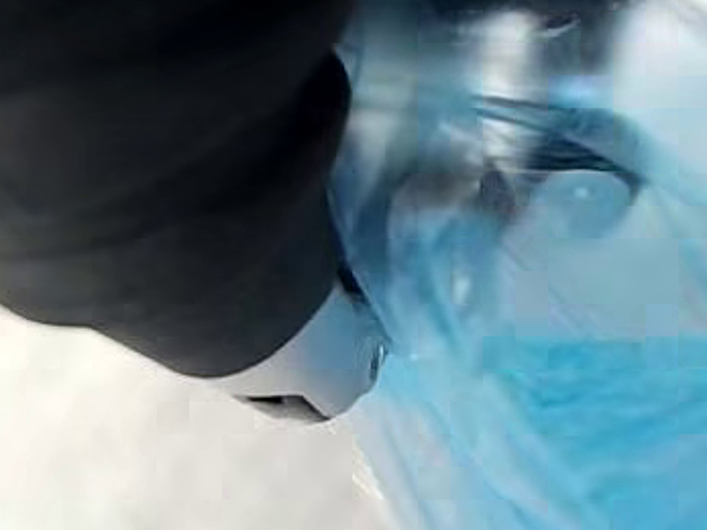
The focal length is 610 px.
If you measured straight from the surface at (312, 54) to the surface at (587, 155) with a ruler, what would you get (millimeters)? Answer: 66
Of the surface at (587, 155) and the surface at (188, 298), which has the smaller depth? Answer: surface at (188, 298)
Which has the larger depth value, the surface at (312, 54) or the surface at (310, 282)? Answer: surface at (310, 282)
